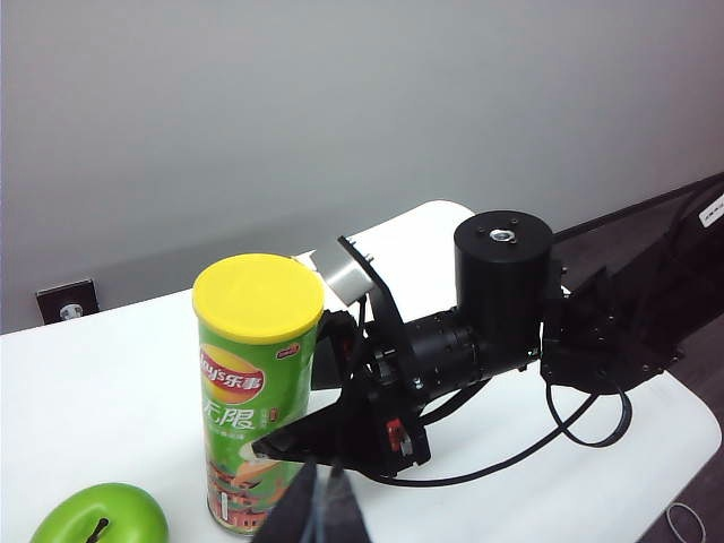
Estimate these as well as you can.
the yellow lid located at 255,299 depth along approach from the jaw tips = 171 millimeters.
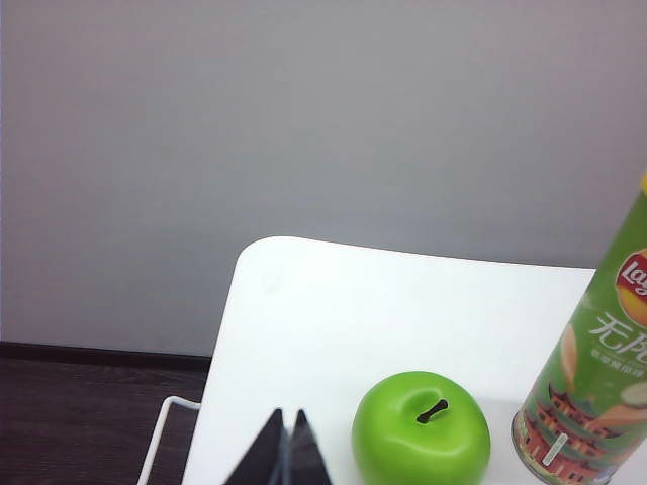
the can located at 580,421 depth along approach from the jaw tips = 117 millimeters.
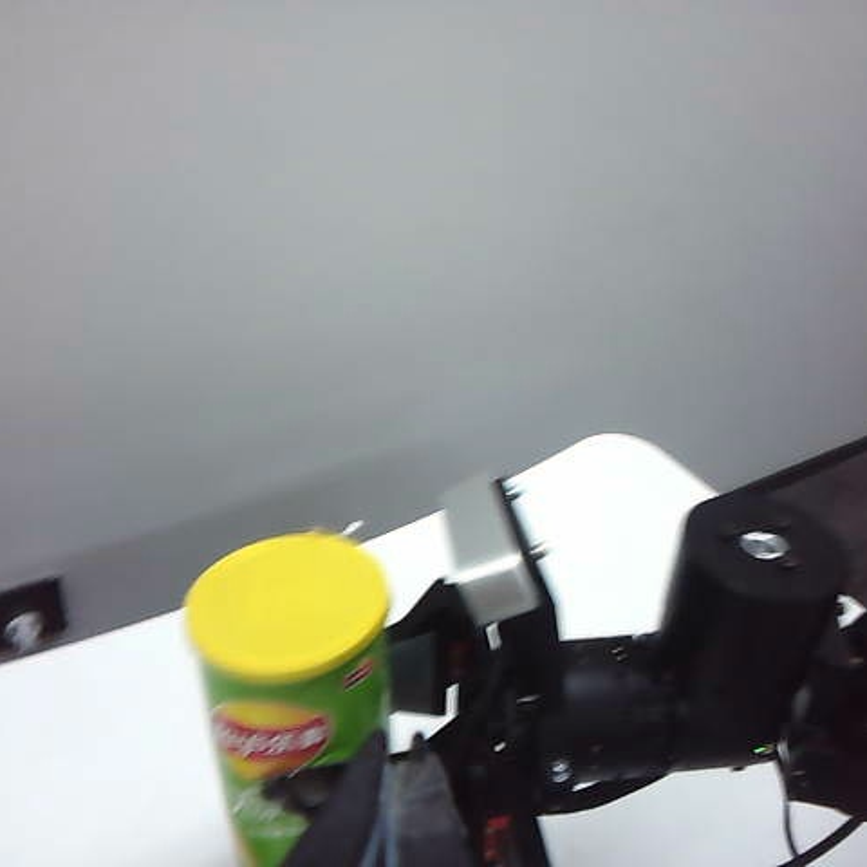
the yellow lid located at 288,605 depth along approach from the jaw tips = 158 millimeters.
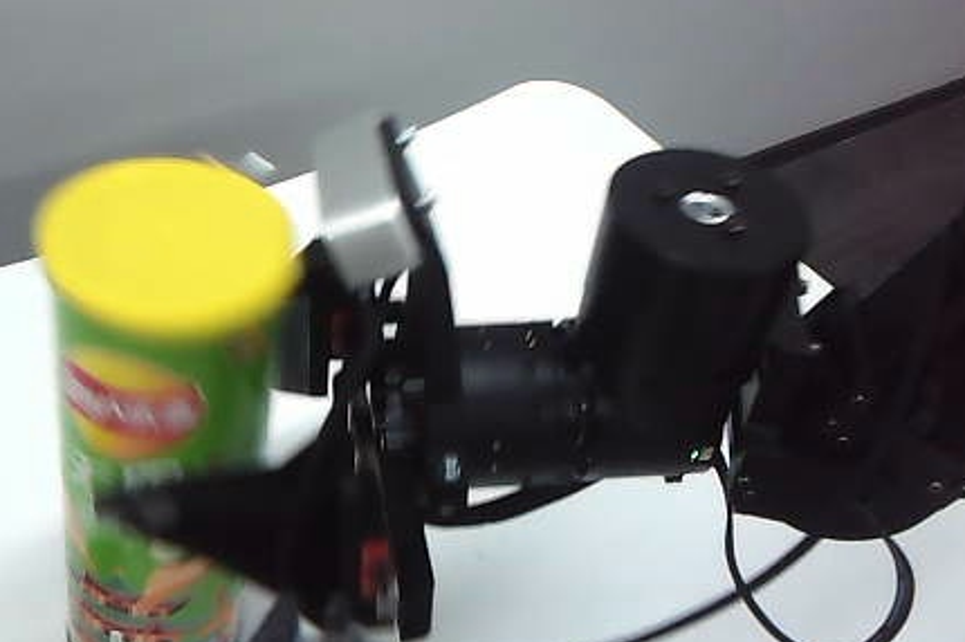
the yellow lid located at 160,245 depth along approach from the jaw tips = 183 millimeters.
